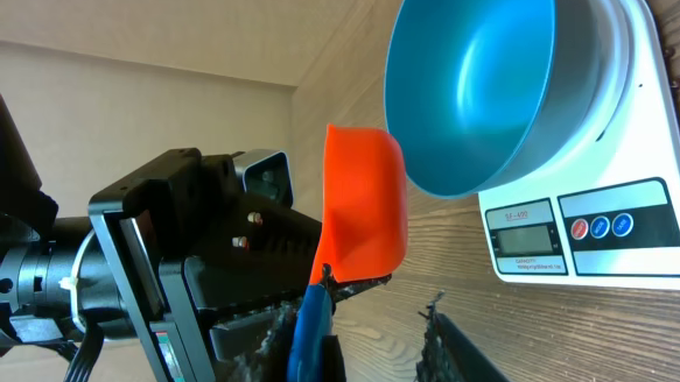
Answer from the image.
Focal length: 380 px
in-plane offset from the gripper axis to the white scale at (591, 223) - Right 143 millimeters, then down 48 millimeters
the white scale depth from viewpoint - 244 millimeters
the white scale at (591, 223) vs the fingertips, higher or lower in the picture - Higher
